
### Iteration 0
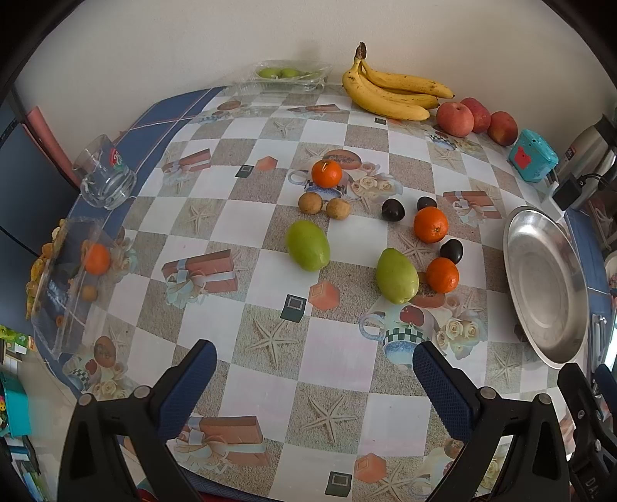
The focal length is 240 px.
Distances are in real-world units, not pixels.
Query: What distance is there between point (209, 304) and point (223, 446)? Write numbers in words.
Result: Fifteen centimetres.
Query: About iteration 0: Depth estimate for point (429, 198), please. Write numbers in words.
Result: Twenty-five centimetres.
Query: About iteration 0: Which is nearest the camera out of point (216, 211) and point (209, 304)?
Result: Point (209, 304).

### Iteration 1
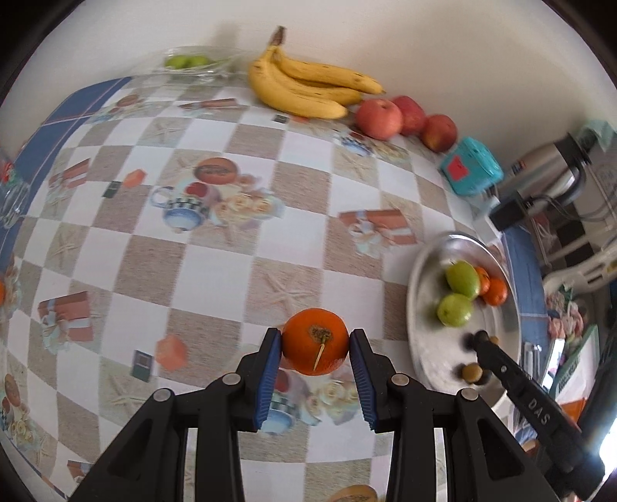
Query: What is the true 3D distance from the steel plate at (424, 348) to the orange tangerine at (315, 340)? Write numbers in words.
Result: Seventeen centimetres.
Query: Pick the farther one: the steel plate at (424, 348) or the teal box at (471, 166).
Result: The teal box.
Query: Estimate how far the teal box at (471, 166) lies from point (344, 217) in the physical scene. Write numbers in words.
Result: Twenty-five centimetres.
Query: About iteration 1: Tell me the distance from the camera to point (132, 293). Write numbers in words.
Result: Seventeen centimetres.
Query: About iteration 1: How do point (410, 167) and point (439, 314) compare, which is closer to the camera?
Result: Point (439, 314).
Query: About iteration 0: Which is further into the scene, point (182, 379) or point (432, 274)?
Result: Point (432, 274).
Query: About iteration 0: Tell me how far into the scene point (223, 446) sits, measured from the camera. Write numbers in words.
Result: Seventeen centimetres.
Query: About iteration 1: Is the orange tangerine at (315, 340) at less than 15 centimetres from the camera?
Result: Yes.
